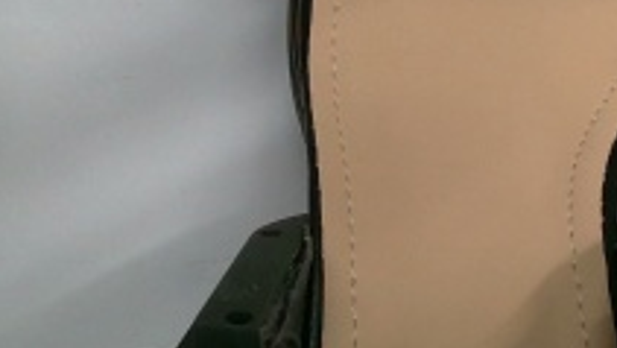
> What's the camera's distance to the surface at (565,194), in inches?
3.5 inches
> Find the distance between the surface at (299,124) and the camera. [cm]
13.6 centimeters
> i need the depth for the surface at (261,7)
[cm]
14.1 centimeters
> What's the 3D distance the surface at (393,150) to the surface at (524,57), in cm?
2.6 centimeters
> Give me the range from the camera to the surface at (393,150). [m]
0.097 meters
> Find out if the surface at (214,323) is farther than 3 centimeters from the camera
Yes
